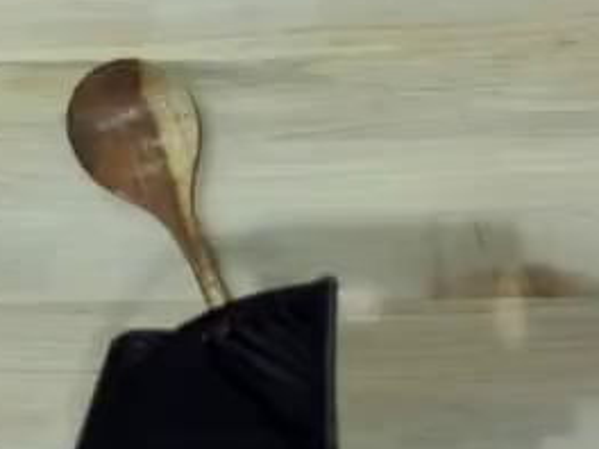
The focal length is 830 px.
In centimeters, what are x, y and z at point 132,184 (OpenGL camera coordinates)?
(-9.1, 2.2, -45.9)

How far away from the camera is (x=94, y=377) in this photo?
1.513ft

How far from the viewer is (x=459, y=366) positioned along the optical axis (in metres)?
0.452

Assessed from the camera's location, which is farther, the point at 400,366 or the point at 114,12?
the point at 114,12

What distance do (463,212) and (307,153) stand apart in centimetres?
9.4

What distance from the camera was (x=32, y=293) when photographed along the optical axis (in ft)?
1.534

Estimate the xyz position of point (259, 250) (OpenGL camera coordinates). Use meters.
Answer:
(-0.022, -0.015, -0.464)

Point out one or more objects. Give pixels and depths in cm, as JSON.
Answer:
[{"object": "spoon", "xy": [148, 162], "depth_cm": 45.9}]

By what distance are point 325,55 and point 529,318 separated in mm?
188

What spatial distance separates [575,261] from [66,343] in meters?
0.287

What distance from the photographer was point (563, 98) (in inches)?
18.32

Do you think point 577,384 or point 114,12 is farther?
point 114,12

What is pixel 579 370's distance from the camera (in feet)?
1.472

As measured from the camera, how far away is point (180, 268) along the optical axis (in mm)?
465

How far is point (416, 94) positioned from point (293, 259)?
0.117 m

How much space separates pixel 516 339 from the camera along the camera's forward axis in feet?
1.484

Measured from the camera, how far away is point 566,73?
467 millimetres
